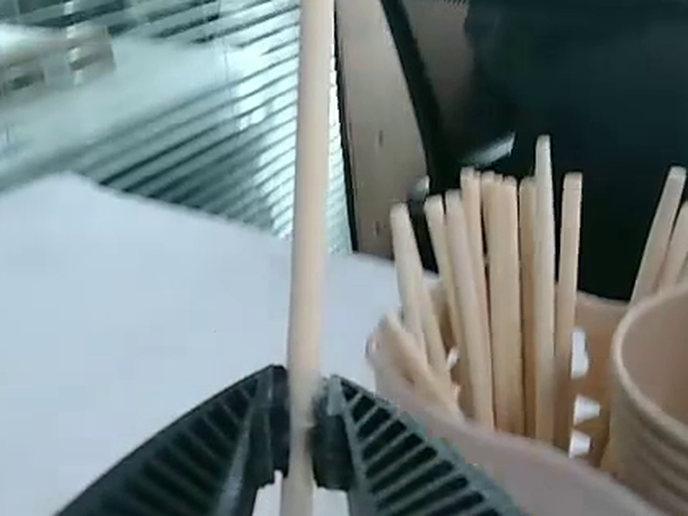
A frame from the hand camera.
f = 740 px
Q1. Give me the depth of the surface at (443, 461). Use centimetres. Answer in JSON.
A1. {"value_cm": 10.5}

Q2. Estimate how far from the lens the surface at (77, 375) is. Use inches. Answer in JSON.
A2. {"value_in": 19.6}

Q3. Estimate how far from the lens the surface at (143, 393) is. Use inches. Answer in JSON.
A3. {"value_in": 18.7}

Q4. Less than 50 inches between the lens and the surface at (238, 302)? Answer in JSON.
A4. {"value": true}

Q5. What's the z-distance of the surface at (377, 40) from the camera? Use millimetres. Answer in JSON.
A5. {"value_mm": 932}

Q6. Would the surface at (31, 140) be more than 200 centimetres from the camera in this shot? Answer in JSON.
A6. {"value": false}

